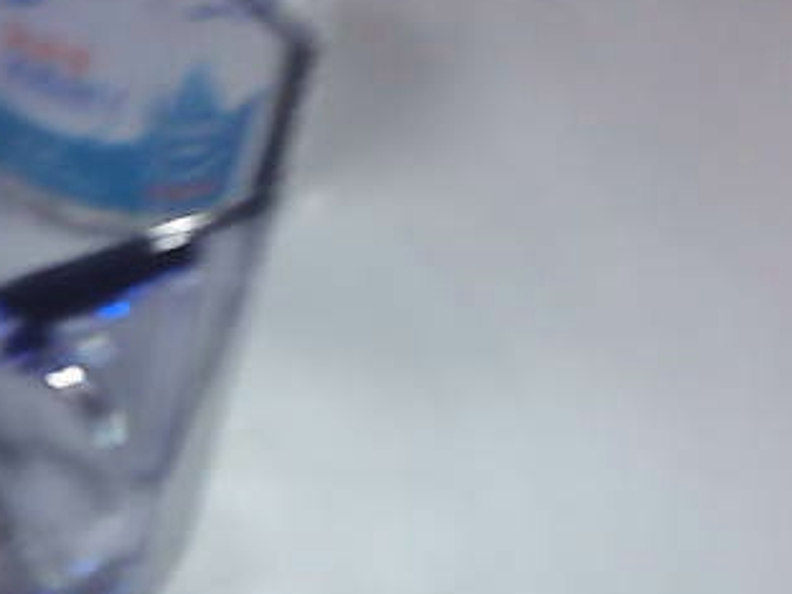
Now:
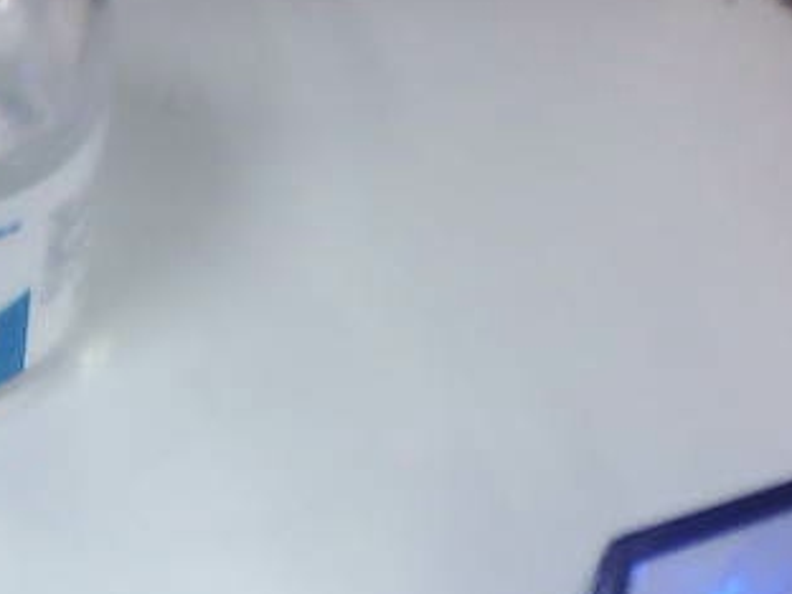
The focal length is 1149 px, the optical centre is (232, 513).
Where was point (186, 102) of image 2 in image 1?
[393, 22]
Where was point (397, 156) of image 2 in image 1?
[590, 74]
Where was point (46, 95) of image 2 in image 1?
out of view
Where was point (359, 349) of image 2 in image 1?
[559, 214]
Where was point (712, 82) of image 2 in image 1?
out of view
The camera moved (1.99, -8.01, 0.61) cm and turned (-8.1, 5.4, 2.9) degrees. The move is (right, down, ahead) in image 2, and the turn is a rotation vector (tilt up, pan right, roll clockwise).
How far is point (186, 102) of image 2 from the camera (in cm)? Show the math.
Same point in image 1: (393, 22)
Lens distortion: small
With the camera's turn undone = (393, 22) rotated by (8.1, -5.4, -2.9) degrees = (261, -184)
Disparity in y = -184 - 102 = -286 px
Pixels from centre = -184 - 513 = -697 px
Depth = (focal length · move down - pixels from centre · move ahead) / disparity = (1149 · (-8.01) - (-697) · 0.61) / (-286) = (-9203.49 - (-425.17)) / (-286) = -8778.32 / (-286) = 30.7 cm
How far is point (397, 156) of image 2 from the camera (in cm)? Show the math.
Same point in image 1: (590, 74)
Lens distortion: small
With the camera's turn undone = (590, 74) rotated by (8.1, -5.4, -2.9) degrees = (467, -127)
Disparity in y = -127 - 156 = -283 px
Pixels from centre = -127 - 513 = -640 px
Depth = (focal length · move down - pixels from centre · move ahead) / disparity = (1149 · (-8.01) - (-640) · 0.61) / (-283) = (-9203.49 - (-390.4)) / (-283) = -8813.09 / (-283) = 31.1 cm
